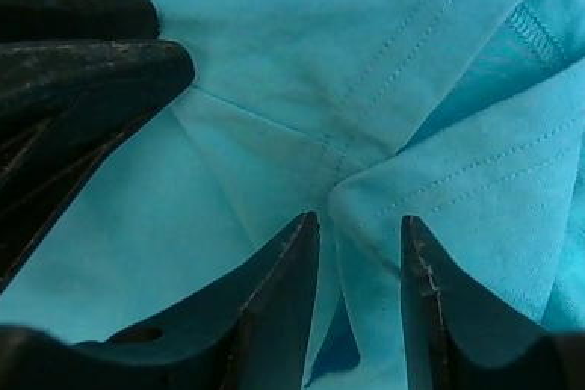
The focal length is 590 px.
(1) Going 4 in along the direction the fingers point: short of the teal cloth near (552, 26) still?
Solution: No
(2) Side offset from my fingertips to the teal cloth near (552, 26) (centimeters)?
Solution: 5.1 cm to the right
